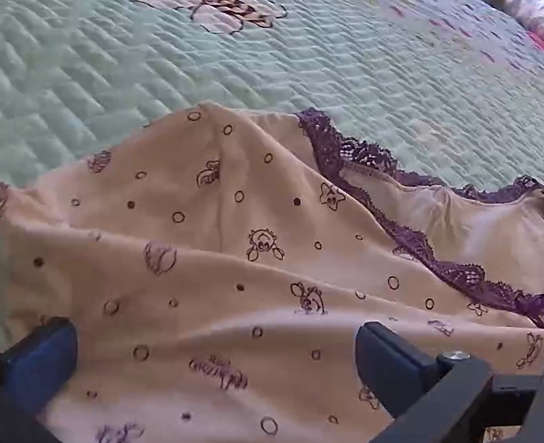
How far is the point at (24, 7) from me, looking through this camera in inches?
10.0 in
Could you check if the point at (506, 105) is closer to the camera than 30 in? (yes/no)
Yes
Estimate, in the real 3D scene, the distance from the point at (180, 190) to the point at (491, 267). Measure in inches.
6.4 in
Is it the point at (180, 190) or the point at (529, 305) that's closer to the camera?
The point at (180, 190)
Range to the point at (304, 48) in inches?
15.1 in
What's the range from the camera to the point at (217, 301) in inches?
6.0 in
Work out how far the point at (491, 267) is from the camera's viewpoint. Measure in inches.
9.7 in
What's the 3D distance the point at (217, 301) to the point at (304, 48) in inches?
11.2 in
